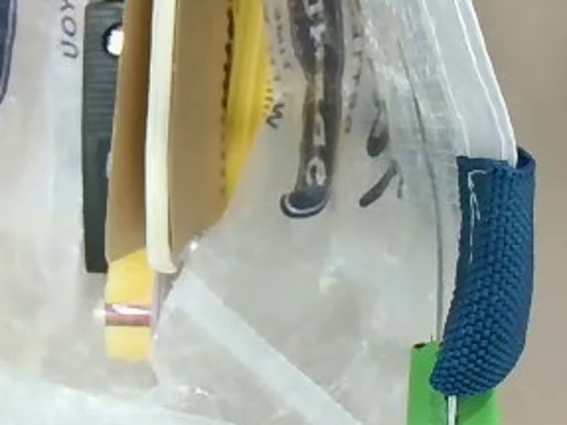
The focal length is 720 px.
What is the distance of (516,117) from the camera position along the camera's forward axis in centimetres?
33.7

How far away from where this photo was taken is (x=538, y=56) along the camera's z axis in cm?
33.5

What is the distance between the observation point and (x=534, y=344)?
341 millimetres

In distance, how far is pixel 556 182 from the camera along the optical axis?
33.6cm
